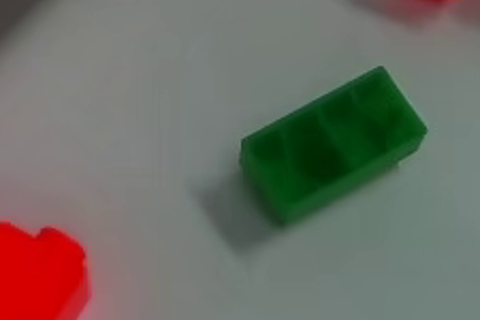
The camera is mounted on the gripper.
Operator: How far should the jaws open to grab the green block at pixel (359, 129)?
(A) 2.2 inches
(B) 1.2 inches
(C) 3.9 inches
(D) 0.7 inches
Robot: D
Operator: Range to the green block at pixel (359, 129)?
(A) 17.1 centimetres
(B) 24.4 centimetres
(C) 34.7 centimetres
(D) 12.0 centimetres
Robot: B
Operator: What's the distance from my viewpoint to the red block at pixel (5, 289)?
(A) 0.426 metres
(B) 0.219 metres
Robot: B
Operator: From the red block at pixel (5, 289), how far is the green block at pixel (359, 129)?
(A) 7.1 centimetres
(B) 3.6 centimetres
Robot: A
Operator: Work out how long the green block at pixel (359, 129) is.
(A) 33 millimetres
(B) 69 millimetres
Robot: A
